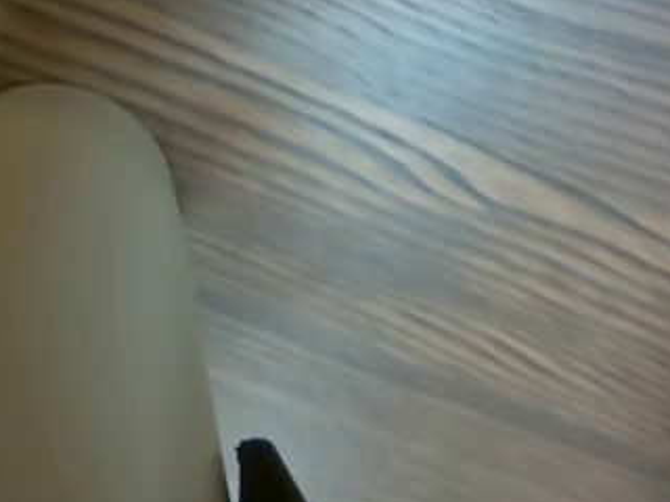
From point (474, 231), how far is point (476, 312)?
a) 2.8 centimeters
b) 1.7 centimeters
a) 2.8 centimeters
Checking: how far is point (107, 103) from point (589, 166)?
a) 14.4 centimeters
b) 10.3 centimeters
a) 14.4 centimeters
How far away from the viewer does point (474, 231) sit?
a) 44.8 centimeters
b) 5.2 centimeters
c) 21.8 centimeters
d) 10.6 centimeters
c) 21.8 centimeters
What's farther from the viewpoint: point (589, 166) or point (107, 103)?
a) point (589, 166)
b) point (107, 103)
a) point (589, 166)
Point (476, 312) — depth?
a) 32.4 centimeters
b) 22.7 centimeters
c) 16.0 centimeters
b) 22.7 centimeters
